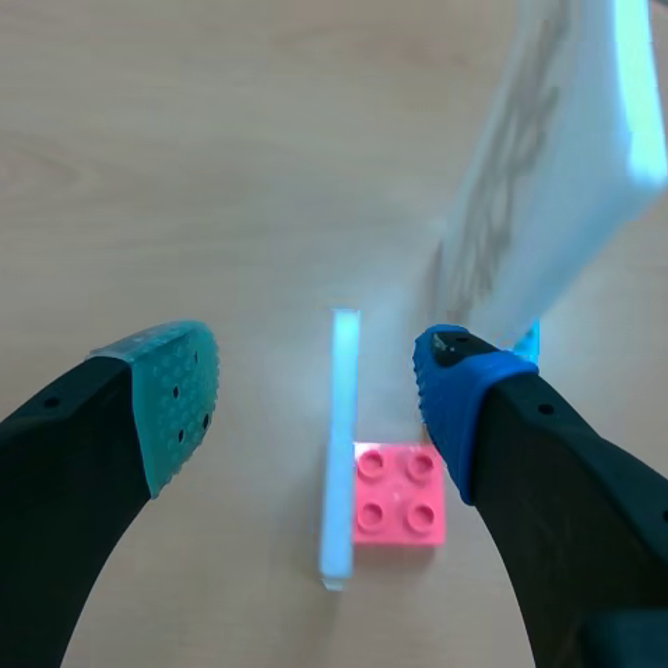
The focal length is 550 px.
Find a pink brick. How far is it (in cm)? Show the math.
Location: (400, 482)
Endpoints: (398, 543), (401, 444)
Apparent span = √((401 − 398)² + (543 − 444)²) = 99 px
Actual span ≈ 3.2 cm
Distance from the camera = focal length × actual span / apparent span = 550 × 3.2 / 99 = 17.8 cm
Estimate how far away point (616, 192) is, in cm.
8.1
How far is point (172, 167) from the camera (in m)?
0.260
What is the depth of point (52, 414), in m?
0.067
